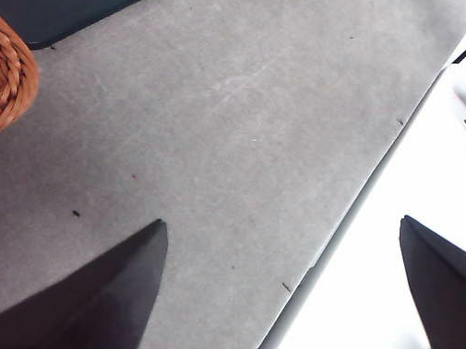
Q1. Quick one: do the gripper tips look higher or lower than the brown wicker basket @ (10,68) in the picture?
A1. In the picture, the gripper tips appear lower than the brown wicker basket @ (10,68).

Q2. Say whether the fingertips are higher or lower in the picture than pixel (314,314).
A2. The fingertips are higher in the picture.

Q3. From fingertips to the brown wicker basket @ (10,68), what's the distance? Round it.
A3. The straight-line distance between the gripper tips and the brown wicker basket is 19 cm.

